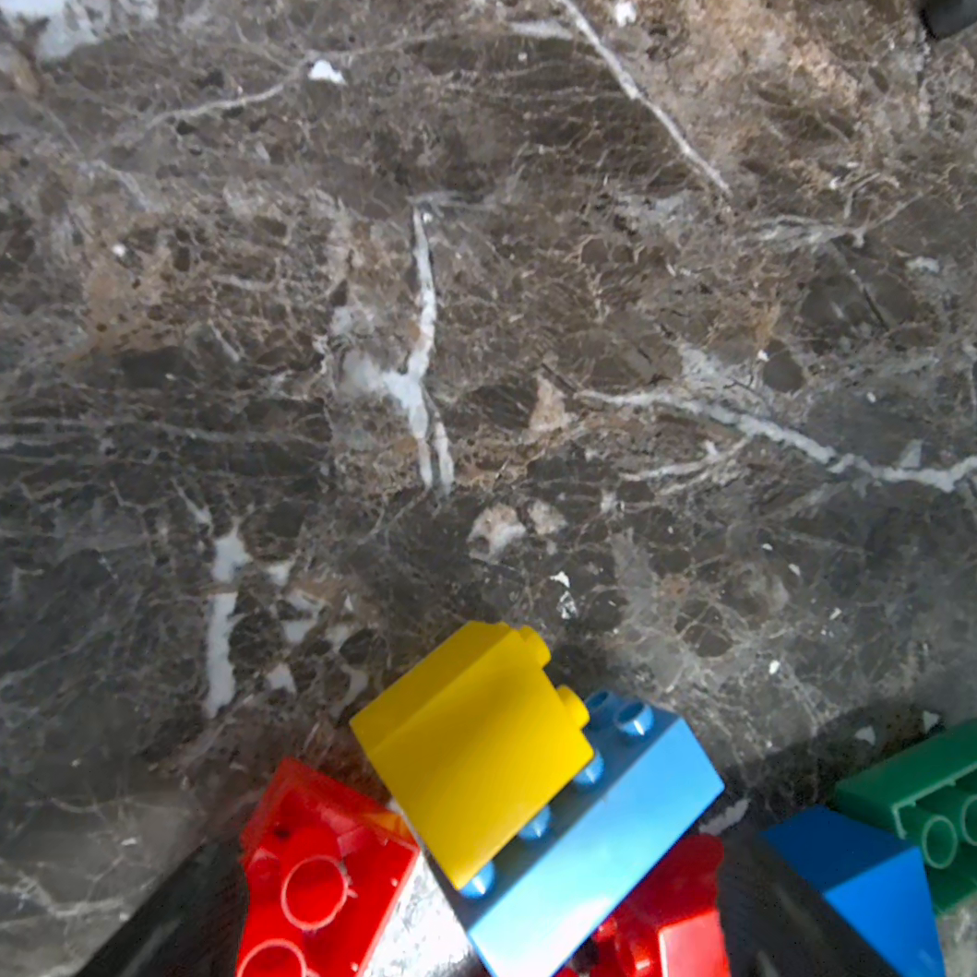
- Would pushing the small square green plastic brick at pixel (959, 795) away from the yellow brick at pixel (472, 738) send it rightward in this image?
= yes
- A point further along the ray from the small square green plastic brick at pixel (959, 795) past the yellow brick at pixel (472, 738) lies on which side of the yellow brick at pixel (472, 738), left or right?
= left
